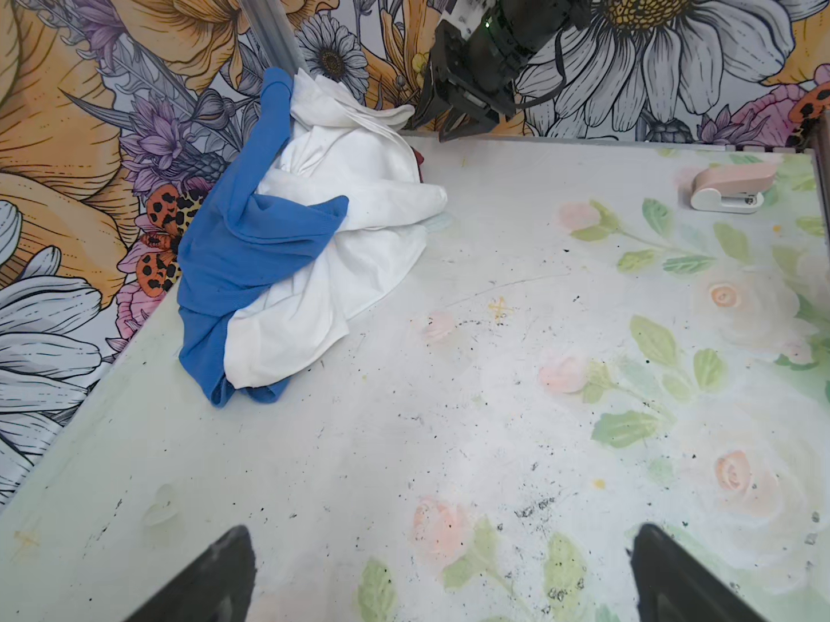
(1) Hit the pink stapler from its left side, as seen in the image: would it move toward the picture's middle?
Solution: no
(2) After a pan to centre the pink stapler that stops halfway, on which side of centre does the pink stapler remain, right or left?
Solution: right
